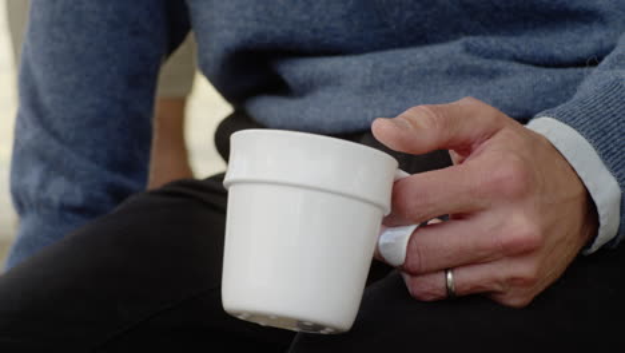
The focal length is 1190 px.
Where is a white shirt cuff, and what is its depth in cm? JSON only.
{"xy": [586, 174], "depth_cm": 60.3}
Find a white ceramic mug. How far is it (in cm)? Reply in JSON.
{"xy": [302, 226], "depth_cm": 53.2}
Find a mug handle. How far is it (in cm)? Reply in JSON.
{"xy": [395, 237], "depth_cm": 57.7}
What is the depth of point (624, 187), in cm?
60.4
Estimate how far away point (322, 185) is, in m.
0.528
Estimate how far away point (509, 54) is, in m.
0.709
